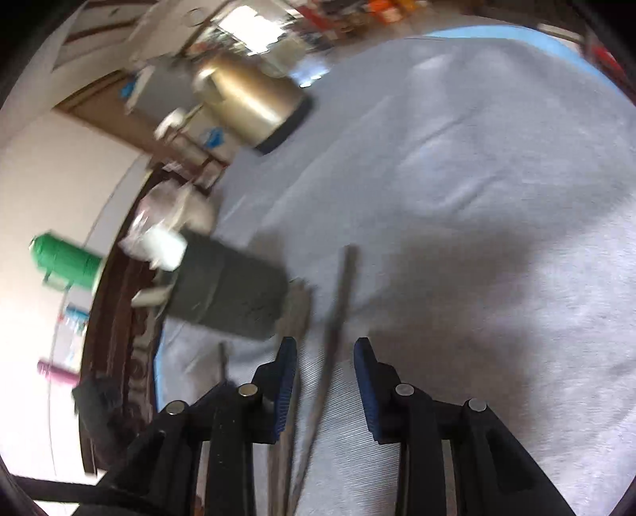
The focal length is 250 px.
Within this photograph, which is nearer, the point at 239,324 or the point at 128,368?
the point at 239,324

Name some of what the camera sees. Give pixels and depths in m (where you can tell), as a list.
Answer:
- green jug (66, 260)
- holder (231, 290): 0.165 m

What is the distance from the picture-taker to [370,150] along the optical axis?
0.199 m

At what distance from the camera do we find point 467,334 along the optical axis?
10.5cm

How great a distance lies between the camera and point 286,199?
0.869ft

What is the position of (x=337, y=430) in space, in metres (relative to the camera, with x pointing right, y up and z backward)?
(0.009, -0.095, -0.132)

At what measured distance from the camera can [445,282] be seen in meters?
0.121

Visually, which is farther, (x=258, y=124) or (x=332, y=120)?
(x=258, y=124)

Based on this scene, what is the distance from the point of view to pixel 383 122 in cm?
20.1

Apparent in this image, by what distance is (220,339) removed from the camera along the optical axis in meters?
0.262

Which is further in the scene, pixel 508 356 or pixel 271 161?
pixel 271 161

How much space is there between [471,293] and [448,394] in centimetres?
5.3

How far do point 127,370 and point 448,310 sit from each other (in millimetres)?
630

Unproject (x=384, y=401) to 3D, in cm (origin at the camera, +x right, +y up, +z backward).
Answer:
(2.2, -4.3, -7.7)

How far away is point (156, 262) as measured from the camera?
380mm

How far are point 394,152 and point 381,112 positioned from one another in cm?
7.7

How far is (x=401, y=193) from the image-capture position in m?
0.160
